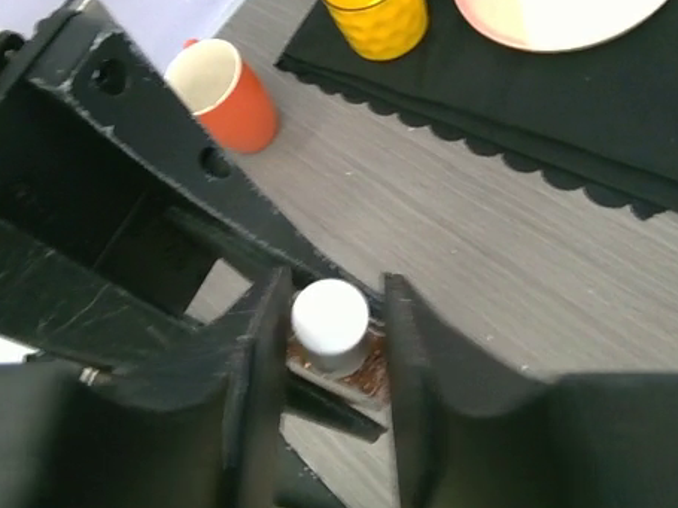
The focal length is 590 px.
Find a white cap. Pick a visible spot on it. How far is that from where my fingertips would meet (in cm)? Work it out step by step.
Where the fingertips would meet: at (335, 289), depth ≈ 14.9 cm
White cap: at (330, 312), depth ≈ 11.7 cm
Forward = object depth - fingertip depth = 11.7 - 14.9 = -3.2 cm
Right of the fingertips ≈ 0.0 cm
Down from the fingertips ≈ 0.1 cm
Total distance = √(forward² + right² + down²) = √((-3.2)² + 0.0² + 0.1²) = 3.2 cm
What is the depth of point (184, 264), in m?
0.186
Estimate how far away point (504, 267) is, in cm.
47.8
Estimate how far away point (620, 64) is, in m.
0.497
